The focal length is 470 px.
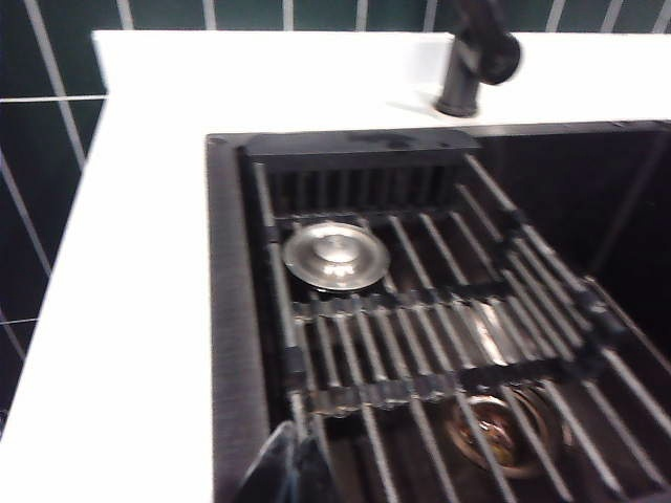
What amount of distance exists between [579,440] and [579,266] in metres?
0.355

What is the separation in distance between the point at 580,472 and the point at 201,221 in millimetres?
396

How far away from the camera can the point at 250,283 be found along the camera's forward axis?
0.278 meters

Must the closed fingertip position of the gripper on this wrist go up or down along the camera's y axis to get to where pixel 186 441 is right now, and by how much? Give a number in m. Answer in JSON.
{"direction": "down", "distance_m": 0.043}

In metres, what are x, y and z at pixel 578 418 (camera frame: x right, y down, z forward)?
(0.232, 0.165, 0.475)

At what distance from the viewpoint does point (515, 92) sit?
1.876 feet

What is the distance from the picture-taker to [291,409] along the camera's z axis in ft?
0.803

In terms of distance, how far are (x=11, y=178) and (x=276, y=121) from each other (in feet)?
1.002

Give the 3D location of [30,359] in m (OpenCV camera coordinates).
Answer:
(-0.153, 0.053, 0.234)

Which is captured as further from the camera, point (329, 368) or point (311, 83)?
point (311, 83)

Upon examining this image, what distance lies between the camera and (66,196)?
0.548 m

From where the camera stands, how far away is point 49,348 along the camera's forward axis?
0.240 meters

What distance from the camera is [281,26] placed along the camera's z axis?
0.491m

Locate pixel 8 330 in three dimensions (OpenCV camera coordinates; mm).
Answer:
(-453, 105, 644)

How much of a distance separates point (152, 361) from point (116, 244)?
0.334ft

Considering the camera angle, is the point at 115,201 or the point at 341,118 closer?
the point at 115,201

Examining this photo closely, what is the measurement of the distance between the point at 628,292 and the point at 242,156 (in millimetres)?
469

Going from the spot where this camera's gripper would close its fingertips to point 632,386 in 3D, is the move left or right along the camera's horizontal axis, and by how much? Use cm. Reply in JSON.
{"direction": "right", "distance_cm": 17.3}

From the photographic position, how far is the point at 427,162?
0.434 meters

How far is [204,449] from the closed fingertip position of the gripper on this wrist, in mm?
128

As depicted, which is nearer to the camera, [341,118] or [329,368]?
[329,368]

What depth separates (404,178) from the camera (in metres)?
0.442

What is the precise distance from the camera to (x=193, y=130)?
436mm

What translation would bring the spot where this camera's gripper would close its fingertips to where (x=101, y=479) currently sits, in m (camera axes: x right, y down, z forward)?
(-0.088, 0.053, 0.097)

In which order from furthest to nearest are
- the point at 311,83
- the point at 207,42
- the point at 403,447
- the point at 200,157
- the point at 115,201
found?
the point at 311,83
the point at 207,42
the point at 403,447
the point at 200,157
the point at 115,201

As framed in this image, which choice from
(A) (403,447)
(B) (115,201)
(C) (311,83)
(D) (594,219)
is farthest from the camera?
(D) (594,219)

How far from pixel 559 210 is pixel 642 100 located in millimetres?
186
